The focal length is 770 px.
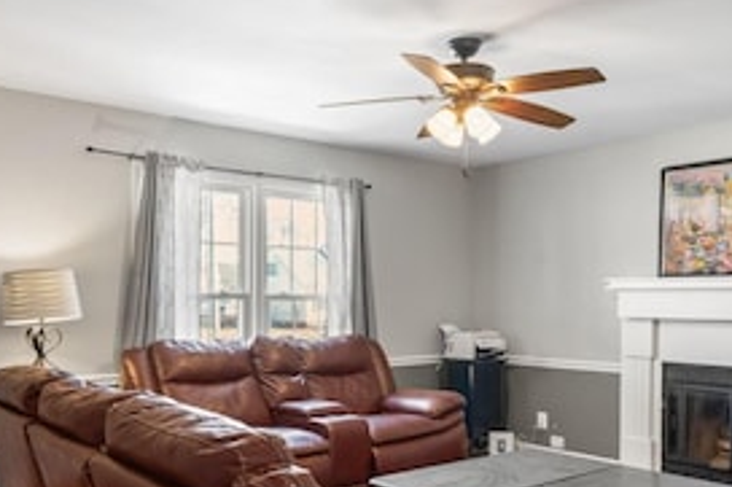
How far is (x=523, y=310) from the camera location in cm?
629

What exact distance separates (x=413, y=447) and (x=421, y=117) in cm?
209

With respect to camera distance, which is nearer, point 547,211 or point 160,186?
point 160,186

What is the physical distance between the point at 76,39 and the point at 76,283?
1593 millimetres

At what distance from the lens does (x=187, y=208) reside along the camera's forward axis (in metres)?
5.08

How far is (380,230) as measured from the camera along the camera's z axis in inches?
241

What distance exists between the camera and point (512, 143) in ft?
19.0

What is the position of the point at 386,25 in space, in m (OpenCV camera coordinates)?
(0.09, -0.93, 3.42)

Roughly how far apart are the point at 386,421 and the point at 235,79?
2181 millimetres

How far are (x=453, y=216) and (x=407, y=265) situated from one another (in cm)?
67

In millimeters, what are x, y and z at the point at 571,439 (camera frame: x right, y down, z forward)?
(1596, 1525, 5804)

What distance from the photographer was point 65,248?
465 cm

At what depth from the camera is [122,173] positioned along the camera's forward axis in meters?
4.88

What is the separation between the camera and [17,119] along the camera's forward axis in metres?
4.52

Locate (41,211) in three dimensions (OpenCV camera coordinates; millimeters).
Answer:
(-1867, -172, 4566)

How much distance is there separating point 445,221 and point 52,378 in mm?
4306

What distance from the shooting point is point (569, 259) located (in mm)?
5937

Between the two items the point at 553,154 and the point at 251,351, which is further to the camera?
the point at 553,154

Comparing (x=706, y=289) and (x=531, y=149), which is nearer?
(x=706, y=289)

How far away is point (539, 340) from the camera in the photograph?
615cm

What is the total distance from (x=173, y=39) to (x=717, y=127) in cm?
348
